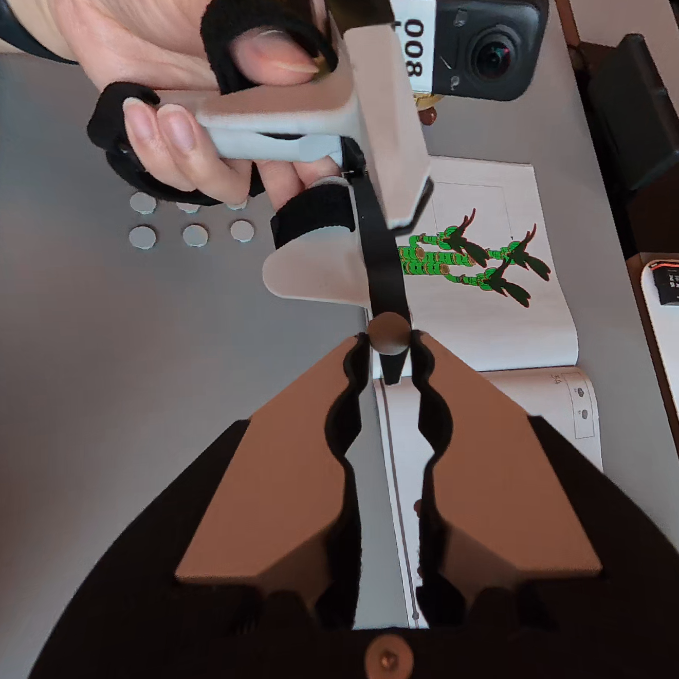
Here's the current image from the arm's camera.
| range offset the spot at pixel (x=295, y=121) behind the spot at pixel (x=184, y=642) | 6.4 centimetres |
| estimated 3D distance, the spot at pixel (x=633, y=122) to the spot at pixel (x=307, y=641) | 49.8 centimetres |
| the spot at pixel (x=633, y=122) observed depth | 37.6 centimetres |
| closer to viewer the spot at pixel (x=117, y=487) vs the spot at pixel (x=496, y=430) | the spot at pixel (x=496, y=430) |
| the spot at pixel (x=255, y=500) depth | 7.6 centimetres |
| Euclidean distance the spot at pixel (x=184, y=642) to the spot at pixel (x=255, y=500) | 2.4 centimetres |
| estimated depth of the spot at pixel (x=307, y=641) | 5.0 centimetres |
